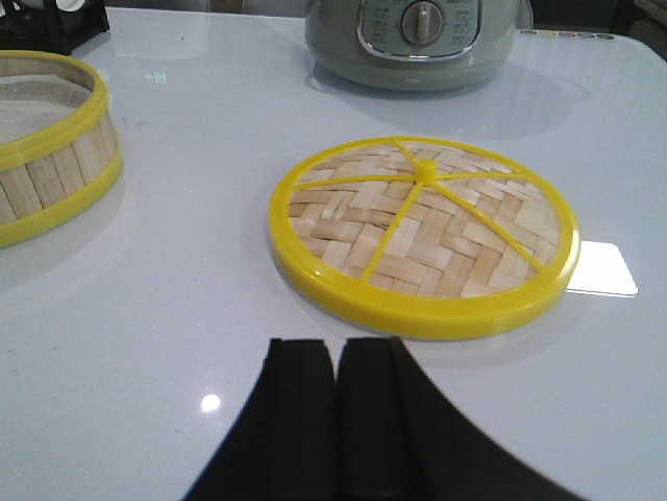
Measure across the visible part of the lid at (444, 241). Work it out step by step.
Actual size ≈ 20.4 cm
Opposite edges: (269, 209), (574, 265)
Size in the image = sqrt((574 - 269)^2 + (265 - 209)^2) = 310 px
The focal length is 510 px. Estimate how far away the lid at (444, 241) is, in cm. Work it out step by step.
Distance from the camera = focal length * actual size / size in the image = 510 * 20.4 / 310 = 33.6 cm
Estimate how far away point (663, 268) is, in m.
0.352
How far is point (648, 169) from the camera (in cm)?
45.9
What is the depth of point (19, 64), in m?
0.464
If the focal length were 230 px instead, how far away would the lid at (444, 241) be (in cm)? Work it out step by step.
Distance from the camera = focal length * actual size / size in the image = 230 * 20.4 / 310 = 15.1 cm
